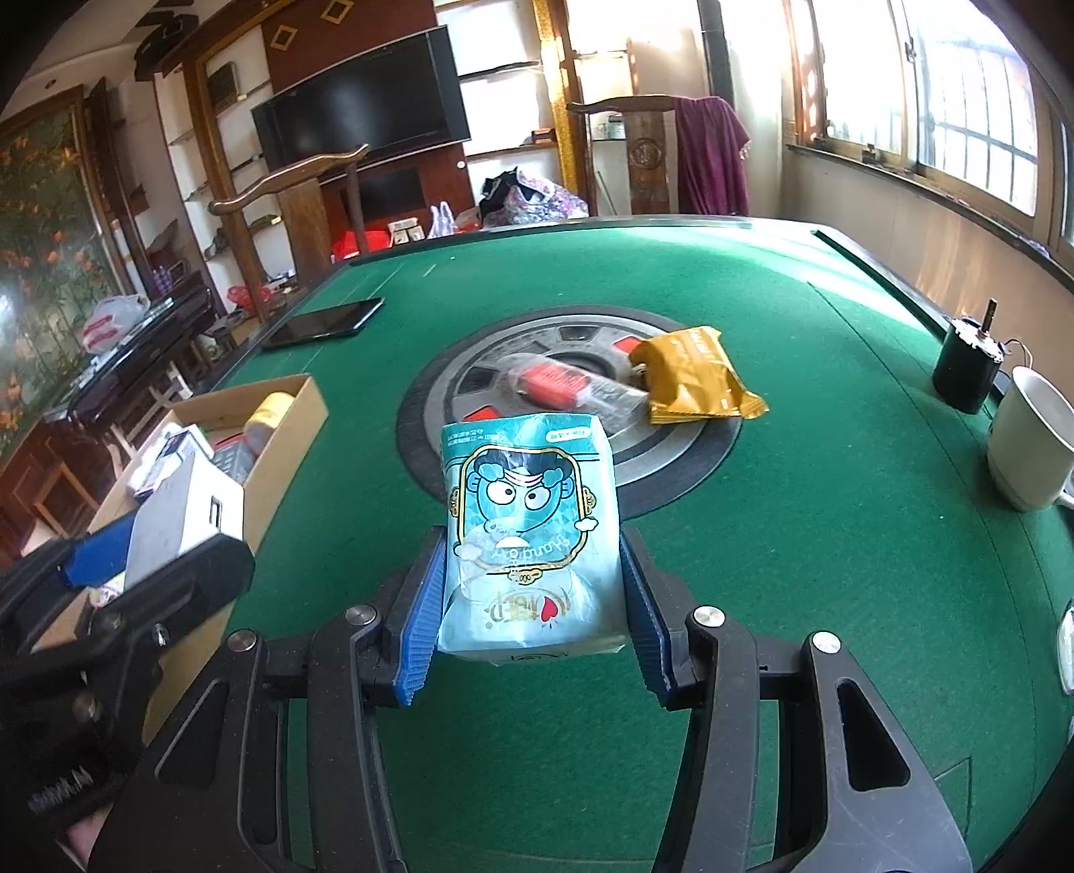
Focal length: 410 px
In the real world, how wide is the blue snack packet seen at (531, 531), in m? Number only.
0.048
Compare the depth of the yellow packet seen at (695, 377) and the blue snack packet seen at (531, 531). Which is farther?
yellow packet
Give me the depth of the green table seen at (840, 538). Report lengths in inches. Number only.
5.9
